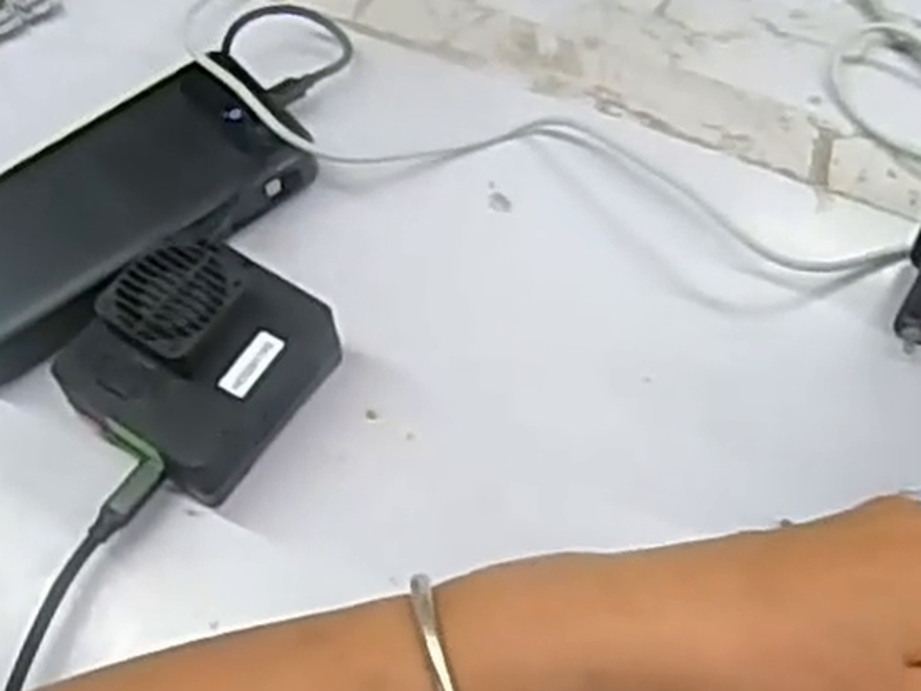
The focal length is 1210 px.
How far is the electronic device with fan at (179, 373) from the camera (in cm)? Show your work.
Endpoints: (268, 269), (125, 446)
Actual size ≈ 8.1 cm
Size in the image = sqrt((268 - 125)^2 + (446 - 269)^2) = 228 px
Depth = focal length * actual size / size in the image = 1210 * 8.1 / 228 = 43.0 cm
